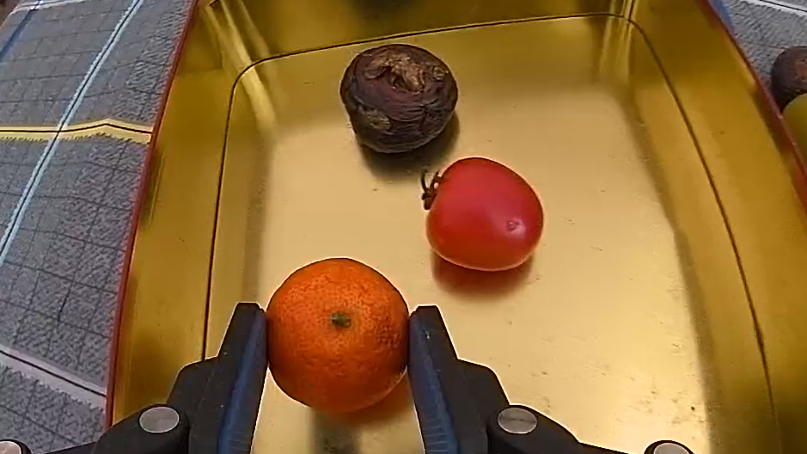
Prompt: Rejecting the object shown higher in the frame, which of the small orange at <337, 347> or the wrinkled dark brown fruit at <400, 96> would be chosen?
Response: the small orange

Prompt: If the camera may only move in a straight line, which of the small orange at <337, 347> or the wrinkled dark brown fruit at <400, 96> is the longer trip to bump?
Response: the wrinkled dark brown fruit

